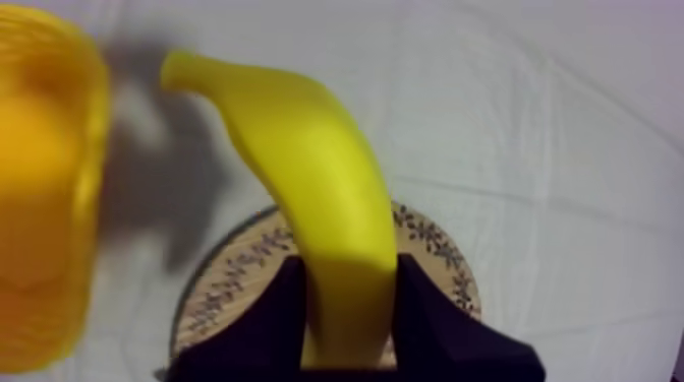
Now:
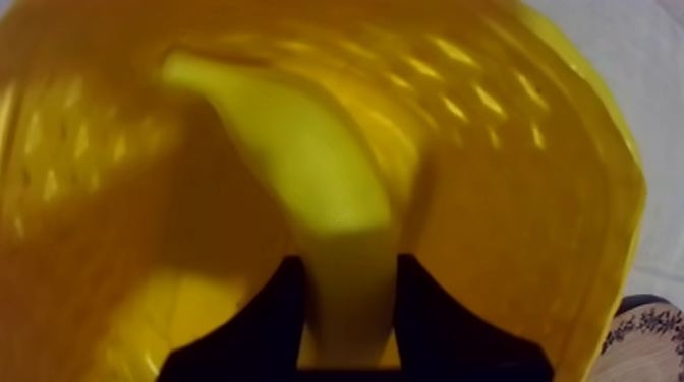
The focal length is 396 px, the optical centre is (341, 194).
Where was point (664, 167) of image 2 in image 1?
[330, 87]
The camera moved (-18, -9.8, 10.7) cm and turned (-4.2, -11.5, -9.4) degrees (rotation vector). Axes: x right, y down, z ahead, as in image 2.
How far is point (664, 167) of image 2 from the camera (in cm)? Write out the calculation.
In image 1: (330, 87)
Lens distortion: too large to triangulate
Estimated depth ≈ 23.5 cm
